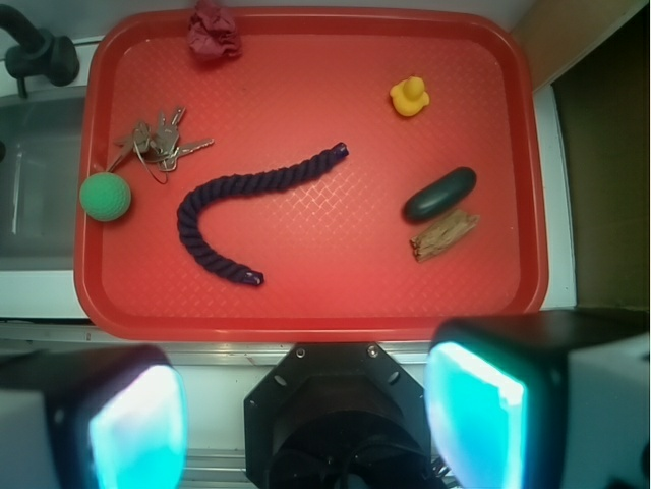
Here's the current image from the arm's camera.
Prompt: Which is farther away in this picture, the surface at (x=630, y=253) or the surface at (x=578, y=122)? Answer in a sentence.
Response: Of the surface at (x=630, y=253) and the surface at (x=578, y=122), the one sitting further away is the surface at (x=578, y=122).

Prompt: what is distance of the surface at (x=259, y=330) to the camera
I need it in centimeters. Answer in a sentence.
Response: From where the picture was taken, the surface at (x=259, y=330) is about 27.6 cm away.

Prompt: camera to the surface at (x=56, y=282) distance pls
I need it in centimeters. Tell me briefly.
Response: The surface at (x=56, y=282) sits 28.9 cm from the camera.

